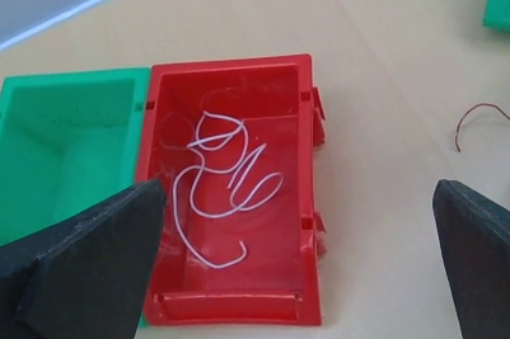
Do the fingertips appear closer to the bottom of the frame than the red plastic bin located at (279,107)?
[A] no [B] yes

[B] yes

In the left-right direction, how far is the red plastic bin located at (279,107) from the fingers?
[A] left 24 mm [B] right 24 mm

[A] left 24 mm

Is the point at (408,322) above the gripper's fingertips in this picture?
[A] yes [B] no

[B] no

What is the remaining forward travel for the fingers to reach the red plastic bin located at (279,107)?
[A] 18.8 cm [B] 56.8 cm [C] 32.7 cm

[A] 18.8 cm

